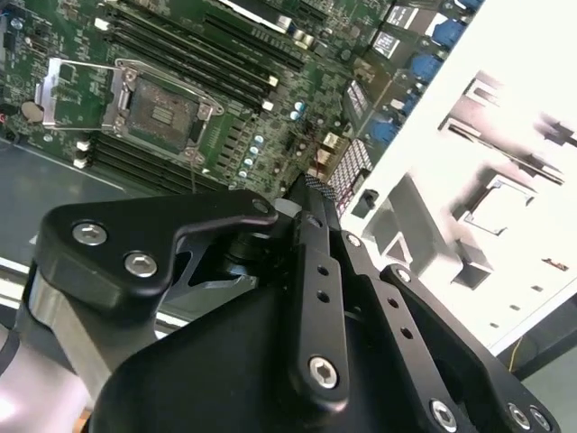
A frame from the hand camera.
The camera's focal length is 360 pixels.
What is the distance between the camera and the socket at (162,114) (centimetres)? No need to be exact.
34 cm from the camera.

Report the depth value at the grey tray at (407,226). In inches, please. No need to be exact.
Depth: 13 in.

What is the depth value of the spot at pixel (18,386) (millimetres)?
It's about 378 mm away.

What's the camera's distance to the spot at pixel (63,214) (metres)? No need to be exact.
I'd estimate 0.08 m.

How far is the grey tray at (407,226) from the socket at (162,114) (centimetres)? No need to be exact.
25 cm

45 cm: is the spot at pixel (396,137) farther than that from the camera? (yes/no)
No.

